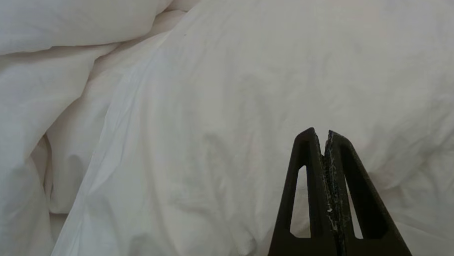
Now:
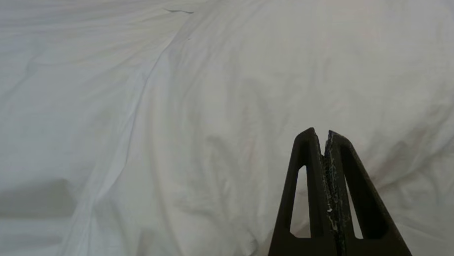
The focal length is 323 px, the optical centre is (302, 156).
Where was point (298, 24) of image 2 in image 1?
[295, 19]
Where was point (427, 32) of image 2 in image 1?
[427, 28]
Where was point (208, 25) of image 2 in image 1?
[205, 21]
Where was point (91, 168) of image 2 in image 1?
[85, 165]
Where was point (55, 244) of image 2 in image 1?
[49, 243]
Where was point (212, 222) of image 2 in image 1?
[208, 220]
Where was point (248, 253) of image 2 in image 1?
[245, 252]
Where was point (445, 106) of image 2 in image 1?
[444, 103]
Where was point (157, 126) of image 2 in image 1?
[152, 123]
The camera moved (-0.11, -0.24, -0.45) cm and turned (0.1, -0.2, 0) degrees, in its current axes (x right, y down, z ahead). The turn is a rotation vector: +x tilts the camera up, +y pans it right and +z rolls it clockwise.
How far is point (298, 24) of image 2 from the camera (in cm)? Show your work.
Same point in image 1: (295, 19)
Lens distortion: small
Without the rotation = (295, 19) rotated by (-0.1, 0.2, 0) degrees = (296, 20)
Shift in y = 20 - 24 = -4 px, too small to triangulate
Estimated depth ≈ 34.0 cm
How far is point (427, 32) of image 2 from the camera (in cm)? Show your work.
Same point in image 1: (427, 28)
Lens distortion: small
Without the rotation = (427, 28) rotated by (-0.1, 0.2, 0) degrees = (428, 28)
Shift in y = 28 - 32 = -4 px, too small to triangulate
Estimated depth ≈ 33.1 cm
